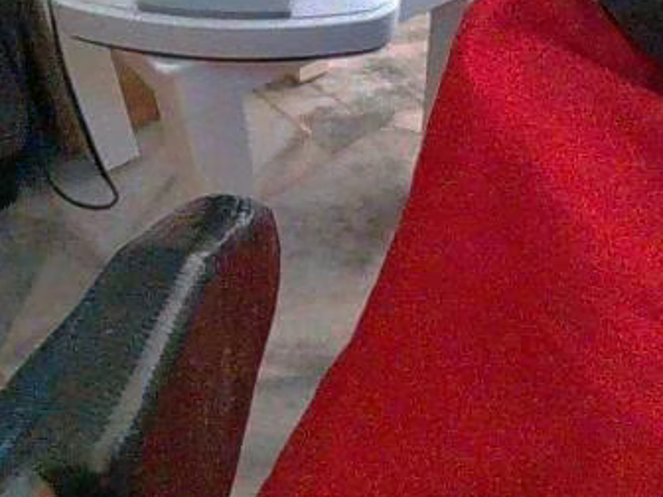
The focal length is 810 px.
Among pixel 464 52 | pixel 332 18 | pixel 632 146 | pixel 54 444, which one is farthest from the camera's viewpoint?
pixel 332 18

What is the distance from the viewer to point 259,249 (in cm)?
10.0

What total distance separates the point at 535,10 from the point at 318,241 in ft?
1.851

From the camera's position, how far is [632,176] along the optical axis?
301 millimetres

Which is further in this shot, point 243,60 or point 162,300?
point 243,60

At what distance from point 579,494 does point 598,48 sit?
0.185 meters

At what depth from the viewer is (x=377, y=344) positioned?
0.411 metres

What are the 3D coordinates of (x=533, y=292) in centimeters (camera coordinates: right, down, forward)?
(8.2, 1.8, 32.1)

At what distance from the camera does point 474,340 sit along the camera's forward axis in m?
0.346

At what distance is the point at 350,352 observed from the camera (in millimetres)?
446

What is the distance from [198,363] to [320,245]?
81.2cm

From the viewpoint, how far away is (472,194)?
0.348 meters

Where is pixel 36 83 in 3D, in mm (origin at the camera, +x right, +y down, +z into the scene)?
(-305, -173, 859)

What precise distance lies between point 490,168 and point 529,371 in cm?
8.7

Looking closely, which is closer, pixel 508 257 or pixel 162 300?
pixel 162 300

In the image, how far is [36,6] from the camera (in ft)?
2.475

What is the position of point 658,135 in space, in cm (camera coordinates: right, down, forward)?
(12.9, -4.5, 30.0)

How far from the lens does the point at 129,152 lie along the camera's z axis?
0.931m

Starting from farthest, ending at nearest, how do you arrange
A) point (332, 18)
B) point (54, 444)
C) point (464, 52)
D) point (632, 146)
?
1. point (332, 18)
2. point (464, 52)
3. point (632, 146)
4. point (54, 444)

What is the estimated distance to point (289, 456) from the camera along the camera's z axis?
0.488m

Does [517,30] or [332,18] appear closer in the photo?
[517,30]

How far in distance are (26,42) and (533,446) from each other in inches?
27.02

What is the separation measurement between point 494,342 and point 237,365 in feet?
0.856
